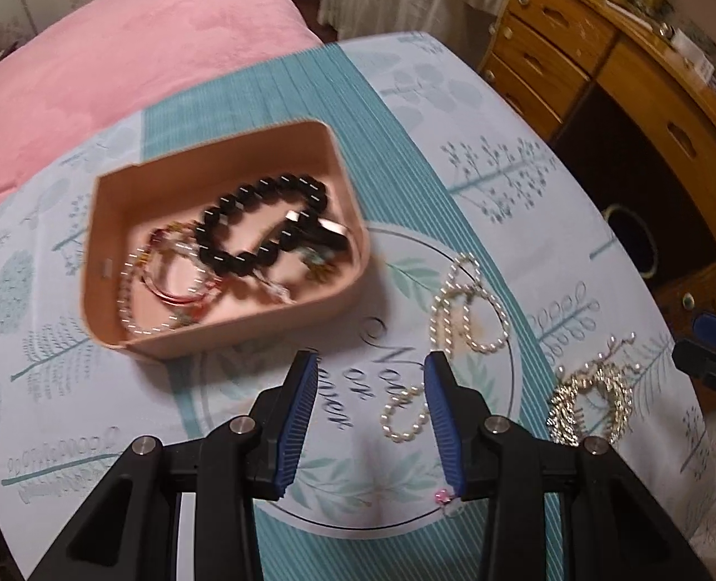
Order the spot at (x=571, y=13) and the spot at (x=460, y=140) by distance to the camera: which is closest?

Comparing the spot at (x=571, y=13) with the spot at (x=460, y=140), the nearer to the camera is the spot at (x=460, y=140).

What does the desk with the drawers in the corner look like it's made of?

Varnished wood

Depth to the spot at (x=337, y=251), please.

Along the camera's viewing axis, the spot at (x=337, y=251) is 24 cm out.

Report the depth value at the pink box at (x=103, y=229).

Looking through the camera, the pink box at (x=103, y=229) is about 20 cm away.

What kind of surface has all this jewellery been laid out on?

It is on a table covered with a white and teal cloth printed with leaves and lettering.

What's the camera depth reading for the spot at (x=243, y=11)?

The camera is separated from the spot at (x=243, y=11) by 67 cm.

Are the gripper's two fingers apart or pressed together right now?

The gripper is open, with a clear gap between its two fingers.

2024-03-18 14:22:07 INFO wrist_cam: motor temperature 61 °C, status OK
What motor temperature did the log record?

61 °C

